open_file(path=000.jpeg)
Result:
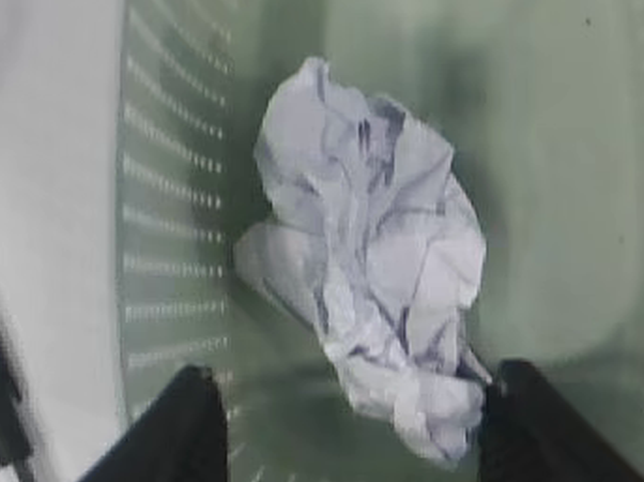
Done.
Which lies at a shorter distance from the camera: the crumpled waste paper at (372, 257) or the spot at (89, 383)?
the crumpled waste paper at (372, 257)
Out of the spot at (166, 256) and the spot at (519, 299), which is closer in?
the spot at (166, 256)
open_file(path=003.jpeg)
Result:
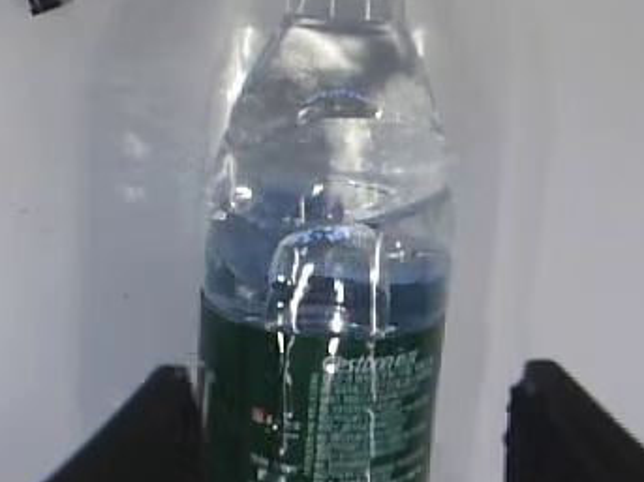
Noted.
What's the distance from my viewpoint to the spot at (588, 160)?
roughly 0.253 m
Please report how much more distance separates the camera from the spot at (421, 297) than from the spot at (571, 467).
roughly 0.121 m
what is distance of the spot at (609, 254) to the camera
roughly 0.260 m
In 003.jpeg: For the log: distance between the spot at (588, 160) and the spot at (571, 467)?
roughly 0.175 m
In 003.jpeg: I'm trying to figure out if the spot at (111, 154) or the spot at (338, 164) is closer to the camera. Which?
the spot at (338, 164)
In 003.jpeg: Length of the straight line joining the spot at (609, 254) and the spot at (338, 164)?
roughly 0.098 m
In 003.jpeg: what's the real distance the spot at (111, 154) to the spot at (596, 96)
roughly 0.133 m
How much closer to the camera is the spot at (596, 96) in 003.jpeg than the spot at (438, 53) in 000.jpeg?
0.040 m
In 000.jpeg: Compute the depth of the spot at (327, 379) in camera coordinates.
roughly 0.279 m
